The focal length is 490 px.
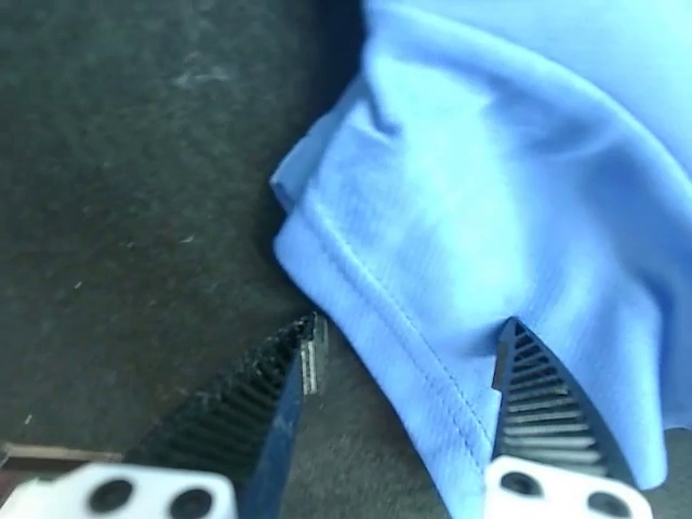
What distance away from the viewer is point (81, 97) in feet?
0.353

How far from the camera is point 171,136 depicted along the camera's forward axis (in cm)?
11.1

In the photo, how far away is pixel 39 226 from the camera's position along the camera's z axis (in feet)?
0.398

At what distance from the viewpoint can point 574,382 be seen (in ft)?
0.316

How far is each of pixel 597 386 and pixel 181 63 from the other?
0.416 ft

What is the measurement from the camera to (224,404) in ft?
0.307

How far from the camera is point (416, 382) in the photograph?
12.9 cm

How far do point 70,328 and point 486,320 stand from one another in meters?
0.110

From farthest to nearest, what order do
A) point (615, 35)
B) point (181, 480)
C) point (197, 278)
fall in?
point (197, 278) > point (615, 35) > point (181, 480)

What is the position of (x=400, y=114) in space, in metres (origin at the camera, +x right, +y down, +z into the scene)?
(0.013, -0.029, 0.103)

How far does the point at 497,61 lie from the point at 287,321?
0.263ft

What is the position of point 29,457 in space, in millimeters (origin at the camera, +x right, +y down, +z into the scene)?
(-99, 66, 156)

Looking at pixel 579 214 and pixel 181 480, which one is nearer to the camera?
pixel 181 480

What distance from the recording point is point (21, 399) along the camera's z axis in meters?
0.145

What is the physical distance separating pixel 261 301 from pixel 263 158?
0.126 ft

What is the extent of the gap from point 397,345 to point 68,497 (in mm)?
77

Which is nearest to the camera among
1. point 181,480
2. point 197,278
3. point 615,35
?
point 181,480

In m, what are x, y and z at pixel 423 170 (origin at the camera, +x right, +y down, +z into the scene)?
(0.018, -0.018, 0.109)

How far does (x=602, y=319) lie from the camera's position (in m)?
0.123

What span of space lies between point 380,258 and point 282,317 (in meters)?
0.033

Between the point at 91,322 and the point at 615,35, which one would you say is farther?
the point at 91,322

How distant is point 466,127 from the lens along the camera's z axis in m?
0.107

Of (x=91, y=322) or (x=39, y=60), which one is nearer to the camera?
(x=39, y=60)
